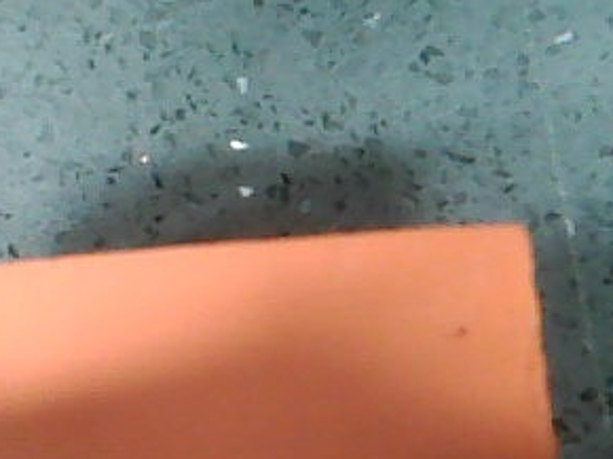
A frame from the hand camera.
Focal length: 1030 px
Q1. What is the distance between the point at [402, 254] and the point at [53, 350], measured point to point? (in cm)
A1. 3.8 centimeters

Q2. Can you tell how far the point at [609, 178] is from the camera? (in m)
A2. 0.177 meters

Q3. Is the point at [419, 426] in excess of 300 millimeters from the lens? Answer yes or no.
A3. no

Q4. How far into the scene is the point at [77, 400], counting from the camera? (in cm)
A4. 10.5 centimeters

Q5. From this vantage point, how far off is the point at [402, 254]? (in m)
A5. 0.111 meters

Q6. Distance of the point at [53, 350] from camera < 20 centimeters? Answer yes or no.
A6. yes

